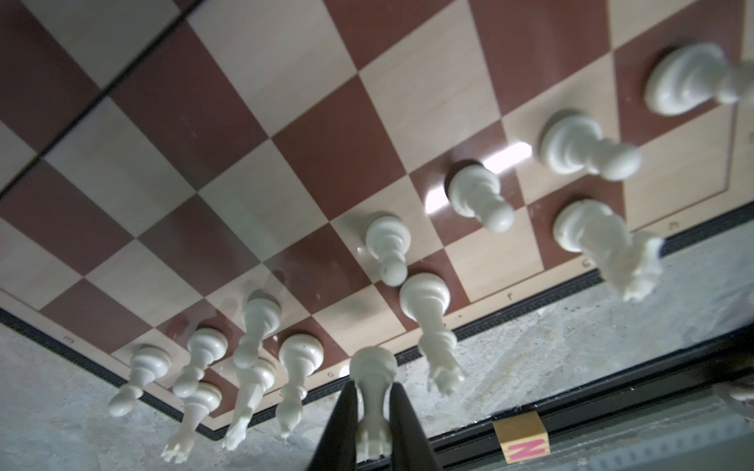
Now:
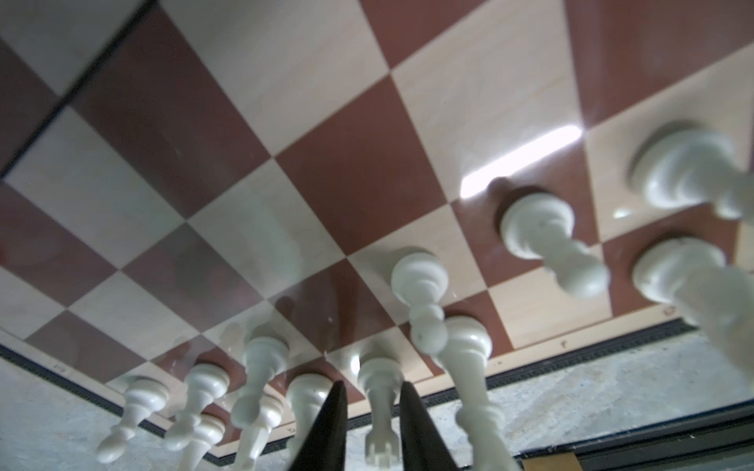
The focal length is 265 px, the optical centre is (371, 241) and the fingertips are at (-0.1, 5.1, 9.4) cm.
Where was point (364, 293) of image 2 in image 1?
[345, 255]
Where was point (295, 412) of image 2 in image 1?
[288, 367]
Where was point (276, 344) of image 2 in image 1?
[270, 303]
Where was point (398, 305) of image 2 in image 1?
[373, 263]
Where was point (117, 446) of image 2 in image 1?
[127, 402]
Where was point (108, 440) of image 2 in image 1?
[119, 397]
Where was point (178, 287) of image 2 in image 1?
[186, 253]
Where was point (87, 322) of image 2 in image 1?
[101, 290]
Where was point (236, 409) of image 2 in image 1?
[237, 352]
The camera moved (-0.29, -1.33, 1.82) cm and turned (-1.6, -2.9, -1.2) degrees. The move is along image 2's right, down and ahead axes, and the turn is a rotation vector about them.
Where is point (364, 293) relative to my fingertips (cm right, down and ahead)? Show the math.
Match in image 1: (345, 255)
Lens distortion: small
With the camera's turn undone = (345, 255) rotated by (1.6, 2.9, 1.2) degrees = (358, 247)
Parallax in y = 247 − 293 = -46 px
Pixels from centre = 247 − 241 = 6 px
Depth = (focal length × move down − pixels from centre × move ahead) ÷ parallax = (265 × (-1.33) − 6 × 1.82) ÷ (-46) = (-352.45 − 10.92) ÷ (-46) = -363.37 ÷ (-46) = 7.9 cm
Right of the camera = (x − centre x) × depth ÷ focal length = (364 − 371) × 7.9 ÷ 265 = -0.2 cm
Down from the camera = (y − centre y) × depth ÷ focal length = (293 − 241) × 7.9 ÷ 265 = 1.6 cm
Offset = (right, down, depth) − fingertips = (-0.2, 1.6, 7.9) − (-0.1, 5.1, 9.4) = (-0.1, -3.5, -1.5) cm
Would the fingertips close on that exact spot? no
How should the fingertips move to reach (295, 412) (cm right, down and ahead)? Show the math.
Match in image 1: (288, 367)
Lens distortion: small
With the camera's turn undone = (288, 367) rotated by (1.6, 2.9, 1.2) degrees = (301, 355)
Parallax in y = 355 − 412 = -57 px
Pixels from centre = 355 − 241 = 114 px
Depth = (focal length × move down − pixels from centre × move ahead) ÷ parallax = (265 × (-1.33) − 114 × 1.82) ÷ (-57) = (-352.45 − 207.48) ÷ (-57) = -559.93 ÷ (-57) = 9.8 cm
Right of the camera ≈ -2.8 cm
Down from the camera ≈ 5.9 cm
Offset = (right, down, depth) − fingertips = (-2.8, 5.9, 9.8) − (-0.1, 5.1, 9.4) = (-2.7, 0.8, 0.4) cm
Would the fingertips close on that exact spot? maybe
